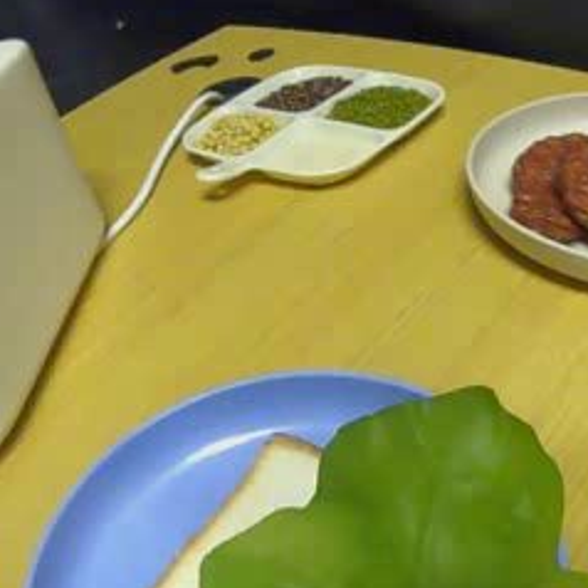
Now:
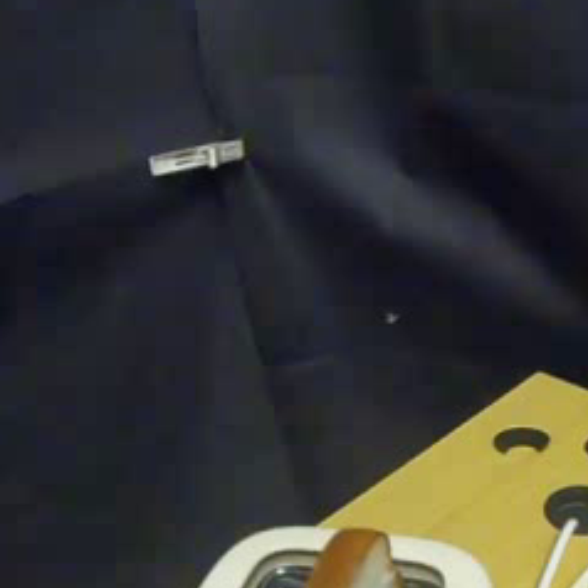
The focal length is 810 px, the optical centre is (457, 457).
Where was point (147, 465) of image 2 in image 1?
out of view
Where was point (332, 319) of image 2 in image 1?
[68, 45]
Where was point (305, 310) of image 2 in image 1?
[43, 41]
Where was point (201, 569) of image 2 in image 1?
out of view
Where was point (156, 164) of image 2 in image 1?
out of view
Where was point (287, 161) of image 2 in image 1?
out of view
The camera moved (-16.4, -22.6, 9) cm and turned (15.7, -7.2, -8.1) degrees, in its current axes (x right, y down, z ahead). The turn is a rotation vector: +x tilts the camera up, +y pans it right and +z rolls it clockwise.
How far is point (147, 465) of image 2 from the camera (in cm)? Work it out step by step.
In image 1: out of view, so can't triangulate
Depth ≈ 88.1 cm
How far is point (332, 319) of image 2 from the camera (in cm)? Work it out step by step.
In image 1: (68, 45)
Lens distortion: too large to triangulate
Depth ≈ 93.4 cm
